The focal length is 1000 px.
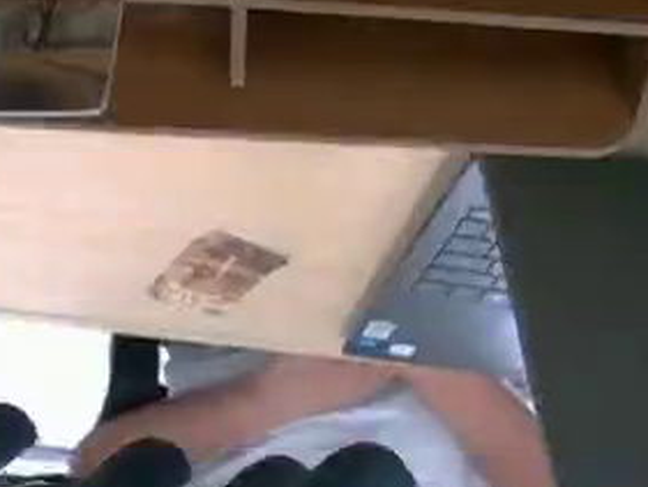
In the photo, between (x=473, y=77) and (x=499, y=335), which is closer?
(x=473, y=77)

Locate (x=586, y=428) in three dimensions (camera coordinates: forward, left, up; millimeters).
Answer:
(376, -90, -65)

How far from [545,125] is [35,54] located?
126 millimetres

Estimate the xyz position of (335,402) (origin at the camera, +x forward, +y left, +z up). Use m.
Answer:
(0.920, -0.006, -0.144)

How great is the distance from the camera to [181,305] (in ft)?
2.185

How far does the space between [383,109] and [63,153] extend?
28.8 centimetres

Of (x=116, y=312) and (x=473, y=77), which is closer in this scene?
(x=473, y=77)

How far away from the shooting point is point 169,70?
25.7 centimetres

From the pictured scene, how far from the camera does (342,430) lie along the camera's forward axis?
0.923 m

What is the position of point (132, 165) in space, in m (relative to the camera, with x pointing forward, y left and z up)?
(0.511, 0.100, 0.041)

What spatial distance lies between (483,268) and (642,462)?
0.225 meters

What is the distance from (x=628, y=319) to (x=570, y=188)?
0.242ft

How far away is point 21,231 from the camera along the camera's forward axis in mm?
580

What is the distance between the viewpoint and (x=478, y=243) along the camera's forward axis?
1.827ft

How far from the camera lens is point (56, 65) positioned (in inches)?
8.30

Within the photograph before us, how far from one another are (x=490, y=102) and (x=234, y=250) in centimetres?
34.5

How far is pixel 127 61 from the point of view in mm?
258

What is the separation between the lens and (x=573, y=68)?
272 millimetres

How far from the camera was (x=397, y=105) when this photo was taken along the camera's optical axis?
258 millimetres
